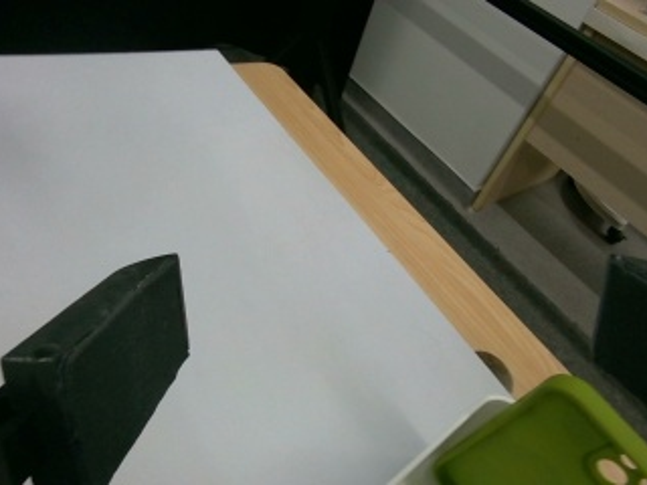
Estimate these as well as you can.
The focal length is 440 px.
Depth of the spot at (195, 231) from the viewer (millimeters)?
398mm
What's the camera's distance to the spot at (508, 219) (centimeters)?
160.4cm
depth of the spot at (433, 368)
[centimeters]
36.0cm
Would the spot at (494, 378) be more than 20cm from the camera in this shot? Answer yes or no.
yes
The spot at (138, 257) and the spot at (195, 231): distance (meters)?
0.053m
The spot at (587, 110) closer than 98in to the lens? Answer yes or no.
yes
